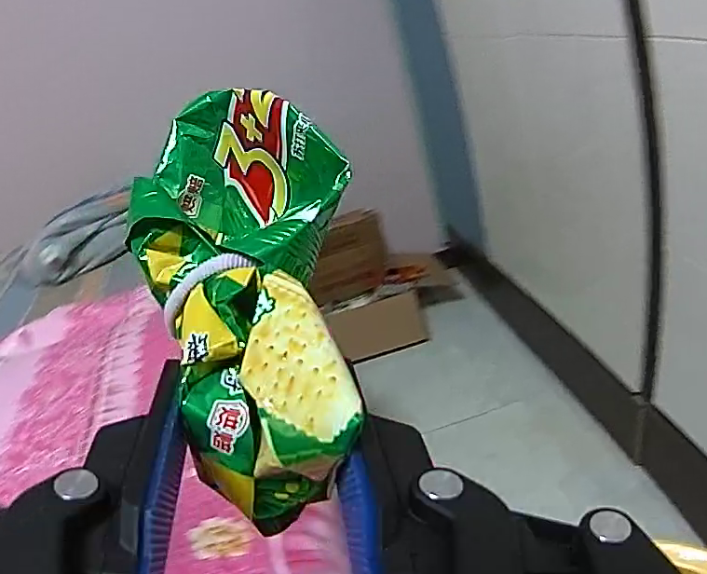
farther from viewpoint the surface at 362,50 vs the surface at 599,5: The surface at 362,50.
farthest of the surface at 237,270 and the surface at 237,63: The surface at 237,63.
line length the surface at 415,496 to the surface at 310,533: 44.7 centimeters.
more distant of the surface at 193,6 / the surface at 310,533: The surface at 193,6.
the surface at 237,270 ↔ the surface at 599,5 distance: 85.6 centimeters.
